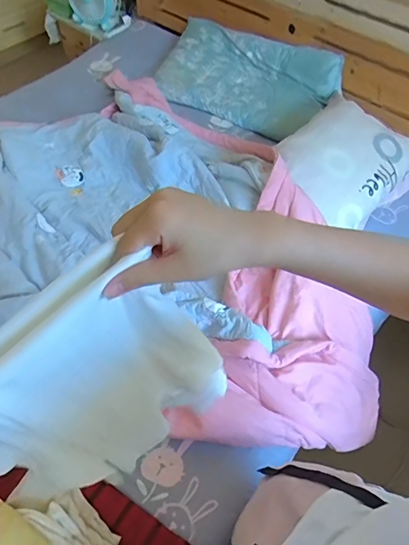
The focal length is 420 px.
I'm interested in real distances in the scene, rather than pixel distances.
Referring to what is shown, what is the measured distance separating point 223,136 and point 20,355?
1.19 m

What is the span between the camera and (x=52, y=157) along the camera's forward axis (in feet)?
4.20

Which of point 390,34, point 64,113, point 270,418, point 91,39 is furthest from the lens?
point 91,39

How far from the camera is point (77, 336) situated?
1.049 feet

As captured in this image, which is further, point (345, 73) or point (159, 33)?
point (159, 33)

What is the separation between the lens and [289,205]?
1.09 m

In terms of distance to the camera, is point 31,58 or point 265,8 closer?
point 265,8

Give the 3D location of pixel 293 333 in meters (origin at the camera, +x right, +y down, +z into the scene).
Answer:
(0.214, 0.146, 1.011)

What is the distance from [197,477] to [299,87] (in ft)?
4.19

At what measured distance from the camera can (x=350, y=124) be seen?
126.7 centimetres

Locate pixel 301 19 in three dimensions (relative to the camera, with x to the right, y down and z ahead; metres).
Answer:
(0.322, -0.841, 1.389)

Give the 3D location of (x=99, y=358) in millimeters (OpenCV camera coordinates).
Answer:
(-87, 70, 344)

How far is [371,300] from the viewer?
0.37 m

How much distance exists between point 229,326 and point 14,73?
2.03 m

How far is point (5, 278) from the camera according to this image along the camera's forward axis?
1033 mm

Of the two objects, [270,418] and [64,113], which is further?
[64,113]

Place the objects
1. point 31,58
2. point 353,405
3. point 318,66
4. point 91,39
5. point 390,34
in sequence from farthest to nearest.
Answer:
point 31,58 > point 91,39 > point 318,66 > point 390,34 > point 353,405

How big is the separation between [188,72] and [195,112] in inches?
6.67

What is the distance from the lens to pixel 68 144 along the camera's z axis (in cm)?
130.4

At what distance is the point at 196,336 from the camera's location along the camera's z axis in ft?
1.35

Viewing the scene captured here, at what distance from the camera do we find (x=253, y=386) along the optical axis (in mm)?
931

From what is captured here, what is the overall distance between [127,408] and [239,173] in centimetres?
90.1

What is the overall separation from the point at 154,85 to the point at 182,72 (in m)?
0.12
